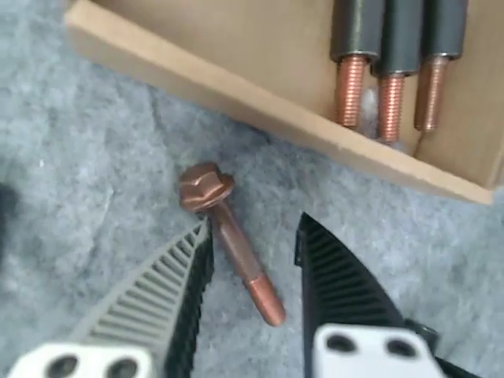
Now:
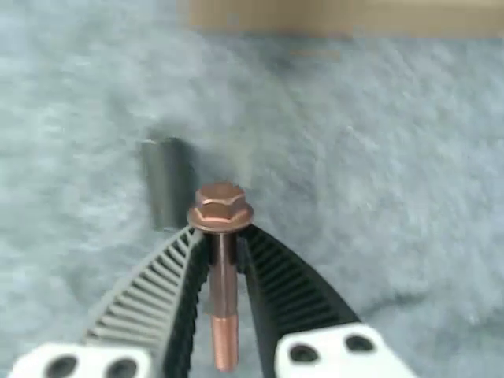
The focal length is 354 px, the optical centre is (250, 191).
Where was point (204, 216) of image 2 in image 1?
moved
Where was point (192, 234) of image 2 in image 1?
on the gripper
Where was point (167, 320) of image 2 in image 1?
on the gripper
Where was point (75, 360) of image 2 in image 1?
on the gripper
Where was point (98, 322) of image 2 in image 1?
on the gripper
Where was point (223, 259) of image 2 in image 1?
moved
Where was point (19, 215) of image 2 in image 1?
out of view
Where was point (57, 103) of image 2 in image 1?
out of view
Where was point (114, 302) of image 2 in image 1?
on the gripper
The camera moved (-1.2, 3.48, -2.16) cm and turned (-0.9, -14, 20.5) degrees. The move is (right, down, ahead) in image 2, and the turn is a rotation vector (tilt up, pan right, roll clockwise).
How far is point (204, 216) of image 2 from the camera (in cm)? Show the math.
In image 1: it moved, so can't triangulate
Depth by eye ~ 11.4 cm
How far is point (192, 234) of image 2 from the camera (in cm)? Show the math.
In image 1: it moves with the camera, so can't triangulate
Depth by eye ~ 11.9 cm
